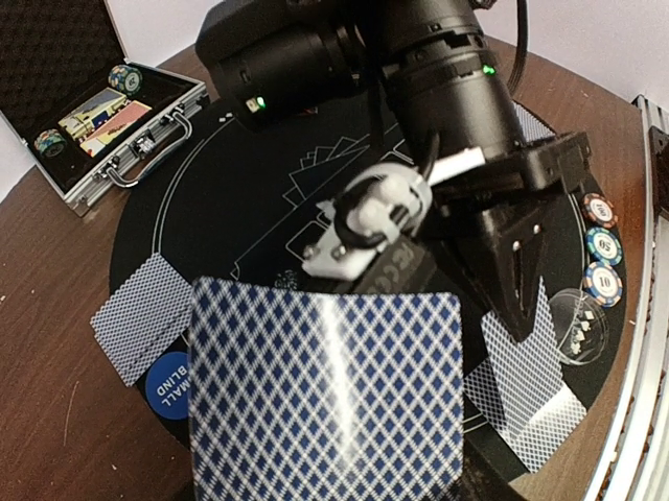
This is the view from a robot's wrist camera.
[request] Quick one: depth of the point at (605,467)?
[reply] 17.5 centimeters
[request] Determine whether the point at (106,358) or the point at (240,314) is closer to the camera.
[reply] the point at (240,314)
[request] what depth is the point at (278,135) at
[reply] 33.8 centimeters
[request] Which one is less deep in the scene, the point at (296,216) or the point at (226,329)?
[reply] the point at (226,329)
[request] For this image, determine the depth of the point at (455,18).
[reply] 11.9 centimeters
